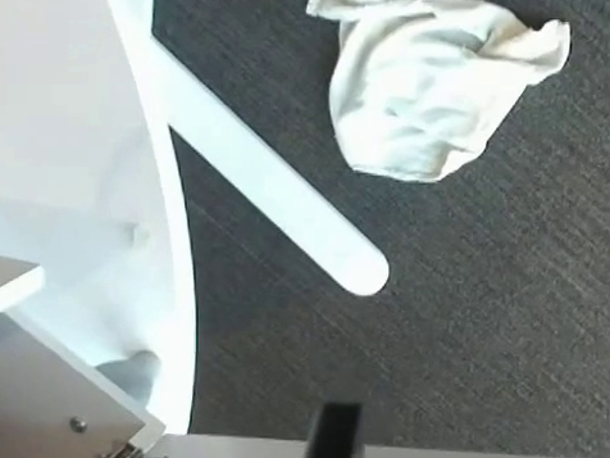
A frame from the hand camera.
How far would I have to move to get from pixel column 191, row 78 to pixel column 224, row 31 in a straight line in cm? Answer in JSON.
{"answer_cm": 9}
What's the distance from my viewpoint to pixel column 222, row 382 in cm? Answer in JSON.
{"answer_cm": 157}
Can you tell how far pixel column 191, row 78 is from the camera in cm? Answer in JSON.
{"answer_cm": 140}
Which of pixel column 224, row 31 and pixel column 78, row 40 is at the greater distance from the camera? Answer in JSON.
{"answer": "pixel column 224, row 31"}
